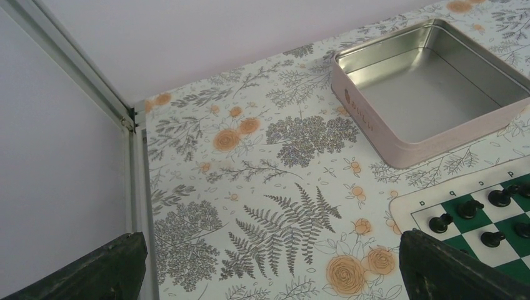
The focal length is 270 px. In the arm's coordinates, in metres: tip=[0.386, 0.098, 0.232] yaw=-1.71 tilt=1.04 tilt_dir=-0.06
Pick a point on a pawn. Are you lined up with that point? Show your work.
Pawn: pixel (439, 223)
Spot straight below the gripper: below the picture
Gap right in the picture: about 0.153 m
Gap up in the picture: about 0.072 m
Picture right, in the arm's axes = (cos(yaw), sin(yaw)) = (cos(-1.71), sin(-1.71)) = (-0.139, -0.990)
Picture up, in the arm's axes = (-sin(yaw), cos(yaw)) = (0.990, -0.139)
Move = gap right * picture right + gap up * picture up = 0.153 * (-0.139, -0.990) + 0.072 * (0.990, -0.139) = (0.050, -0.161) m
Goal = tip + move = (0.386, 0.098) + (0.050, -0.161) = (0.436, -0.063) m
Distance to move = sqrt(0.050^2 + (-0.161)^2) = 0.169 m
Lined up (within 0.02 m)? 0.169 >= 0.02, so no
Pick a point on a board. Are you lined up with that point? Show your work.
Board: pixel (424, 204)
Spot straight below the gripper: below the picture
Gap right in the picture: about 0.148 m
Gap up in the picture: about 0.097 m
Picture right, in the arm's axes = (cos(yaw), sin(yaw)) = (cos(-1.71), sin(-1.71)) = (-0.139, -0.990)
Picture up, in the arm's axes = (-sin(yaw), cos(yaw)) = (0.990, -0.139)
Move = gap right * picture right + gap up * picture up = 0.148 * (-0.139, -0.990) + 0.097 * (0.990, -0.139) = (0.075, -0.160) m
Goal = tip + move = (0.386, 0.098) + (0.075, -0.160) = (0.461, -0.062) m
Distance to move = sqrt(0.075^2 + (-0.160)^2) = 0.177 m
Lined up (within 0.02 m)? 0.177 >= 0.02, so no
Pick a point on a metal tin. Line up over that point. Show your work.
Metal tin: pixel (429, 93)
Spot straight below the gripper: below the picture
Gap right in the picture: about 0.209 m
Gap up in the picture: about 0.269 m
Picture right, in the arm's axes = (cos(yaw), sin(yaw)) = (cos(-1.71), sin(-1.71)) = (-0.139, -0.990)
Picture up, in the arm's axes = (-sin(yaw), cos(yaw)) = (0.990, -0.139)
Move = gap right * picture right + gap up * picture up = 0.209 * (-0.139, -0.990) + 0.269 * (0.990, -0.139) = (0.237, -0.244) m
Goal = tip + move = (0.386, 0.098) + (0.237, -0.244) = (0.623, -0.146) m
Distance to move = sqrt(0.237^2 + (-0.244)^2) = 0.340 m
Lined up to begin with (within 0.02 m)? 0.340 >= 0.02, so no
